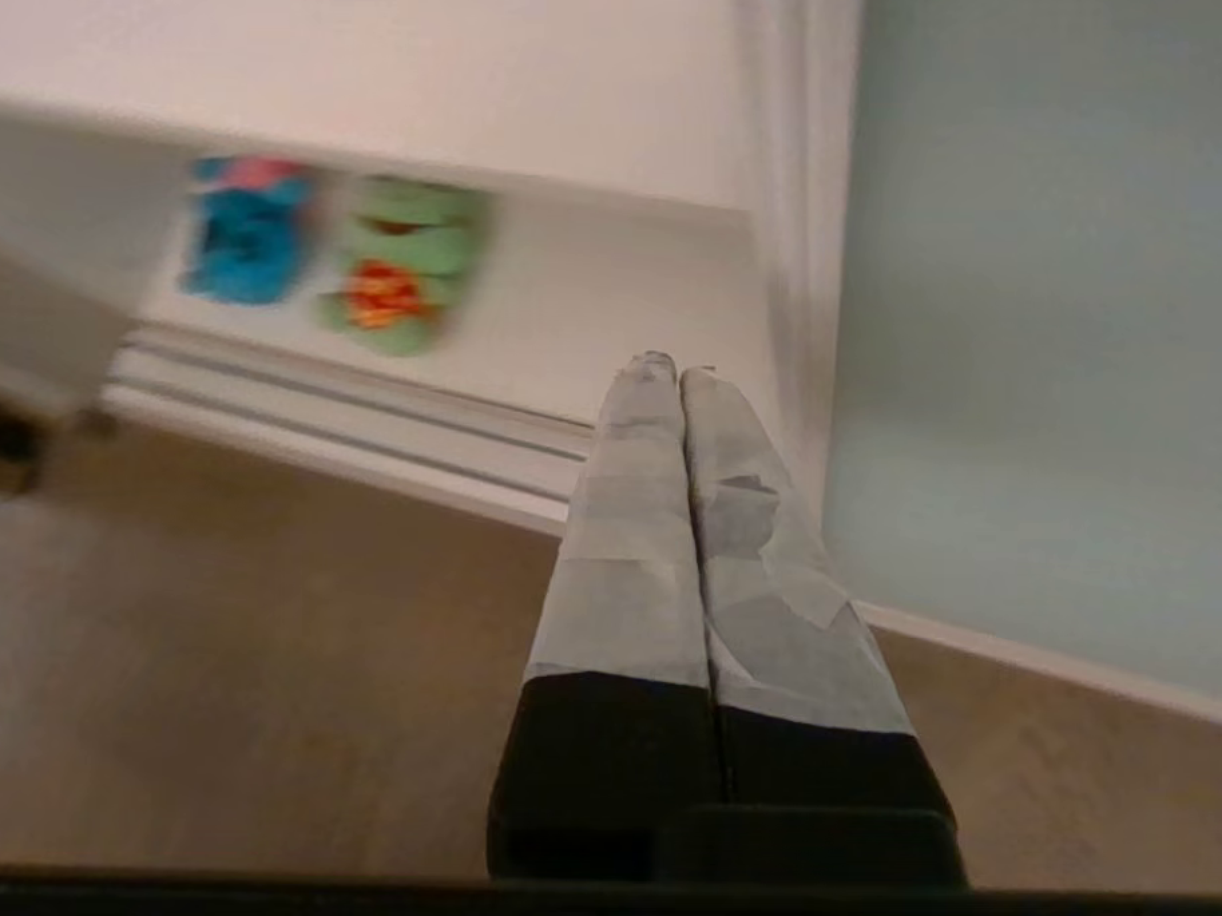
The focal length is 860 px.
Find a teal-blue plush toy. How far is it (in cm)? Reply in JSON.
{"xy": [253, 249], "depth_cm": 88.1}
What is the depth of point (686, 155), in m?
0.336
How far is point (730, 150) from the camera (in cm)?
33.1
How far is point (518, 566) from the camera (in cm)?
90.6
